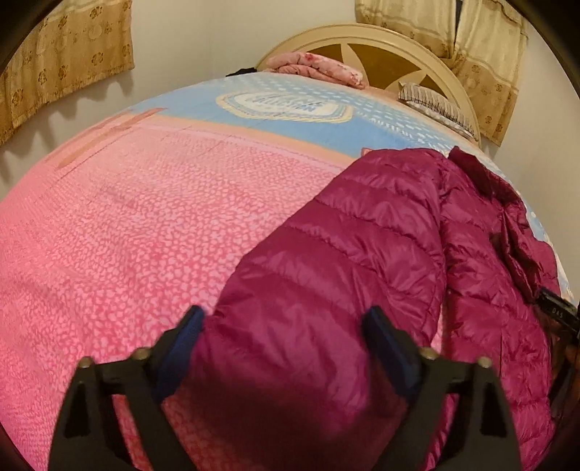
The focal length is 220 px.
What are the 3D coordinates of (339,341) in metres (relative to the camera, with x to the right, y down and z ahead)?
(0.024, 0.043, 0.090)

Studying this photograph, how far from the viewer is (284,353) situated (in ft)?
0.280

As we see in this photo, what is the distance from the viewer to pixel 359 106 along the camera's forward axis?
530mm

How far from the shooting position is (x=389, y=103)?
80.4cm

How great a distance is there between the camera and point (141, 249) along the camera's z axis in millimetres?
127

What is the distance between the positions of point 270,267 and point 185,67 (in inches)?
65.60

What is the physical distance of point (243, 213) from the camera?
6.46 inches

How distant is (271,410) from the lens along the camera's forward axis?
2.85 inches

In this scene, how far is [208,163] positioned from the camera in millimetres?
203

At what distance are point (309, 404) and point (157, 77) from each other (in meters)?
1.639

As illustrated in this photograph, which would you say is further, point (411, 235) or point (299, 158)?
point (299, 158)

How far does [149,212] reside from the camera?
0.149 meters

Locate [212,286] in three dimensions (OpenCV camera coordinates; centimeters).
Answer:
(-4.2, 2.4, 12.2)

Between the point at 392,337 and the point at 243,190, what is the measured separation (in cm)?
15.6

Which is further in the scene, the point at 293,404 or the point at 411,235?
the point at 411,235

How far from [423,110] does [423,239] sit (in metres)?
1.331

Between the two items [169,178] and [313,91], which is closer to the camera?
[169,178]
